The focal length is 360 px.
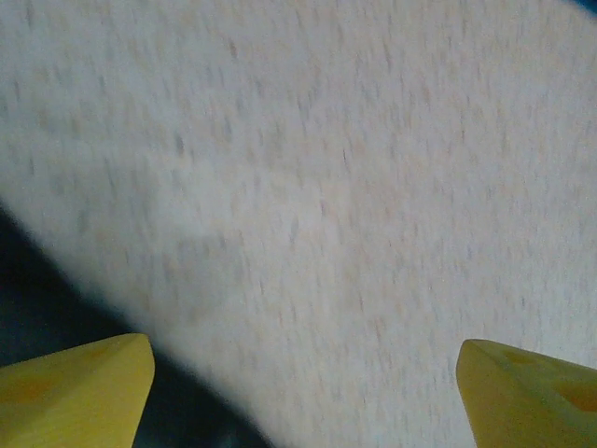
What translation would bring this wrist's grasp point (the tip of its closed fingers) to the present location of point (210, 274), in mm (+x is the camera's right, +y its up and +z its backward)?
(-39, 12, -62)

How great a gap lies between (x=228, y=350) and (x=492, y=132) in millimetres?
204

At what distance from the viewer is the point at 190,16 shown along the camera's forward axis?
0.14 metres

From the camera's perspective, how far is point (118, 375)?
79 millimetres

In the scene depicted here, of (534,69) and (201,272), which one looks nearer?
(201,272)

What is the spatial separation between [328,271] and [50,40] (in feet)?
0.47

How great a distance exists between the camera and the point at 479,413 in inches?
3.25

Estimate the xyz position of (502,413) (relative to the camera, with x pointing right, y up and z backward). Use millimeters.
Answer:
(42, -39, -74)

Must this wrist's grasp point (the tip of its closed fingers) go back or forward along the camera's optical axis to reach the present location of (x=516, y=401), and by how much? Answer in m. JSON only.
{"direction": "back", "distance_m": 0.024}

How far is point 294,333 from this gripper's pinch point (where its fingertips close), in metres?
0.08

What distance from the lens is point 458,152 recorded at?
0.711 ft

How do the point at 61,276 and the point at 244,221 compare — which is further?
the point at 244,221

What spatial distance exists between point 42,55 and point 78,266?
74 millimetres

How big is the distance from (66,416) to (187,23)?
0.457 ft

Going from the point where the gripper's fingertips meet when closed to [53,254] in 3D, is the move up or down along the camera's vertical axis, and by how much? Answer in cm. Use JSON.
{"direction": "up", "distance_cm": 2.3}

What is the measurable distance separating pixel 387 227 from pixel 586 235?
0.671 ft

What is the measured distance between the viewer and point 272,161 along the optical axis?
0.538ft

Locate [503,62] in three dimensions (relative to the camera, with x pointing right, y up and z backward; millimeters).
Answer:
(131, 103, -229)

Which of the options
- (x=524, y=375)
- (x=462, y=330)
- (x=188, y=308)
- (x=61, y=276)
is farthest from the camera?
(x=462, y=330)

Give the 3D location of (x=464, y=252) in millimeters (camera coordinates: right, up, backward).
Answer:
(103, -18, -225)

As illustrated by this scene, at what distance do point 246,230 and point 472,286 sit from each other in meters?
0.15

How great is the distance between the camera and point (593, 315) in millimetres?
302

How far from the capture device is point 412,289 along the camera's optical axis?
0.681ft

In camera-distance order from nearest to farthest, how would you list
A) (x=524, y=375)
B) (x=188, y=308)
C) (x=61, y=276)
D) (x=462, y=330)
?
(x=524, y=375)
(x=61, y=276)
(x=188, y=308)
(x=462, y=330)

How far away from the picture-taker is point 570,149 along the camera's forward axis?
0.27m

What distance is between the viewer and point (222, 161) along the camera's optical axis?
15.4 cm
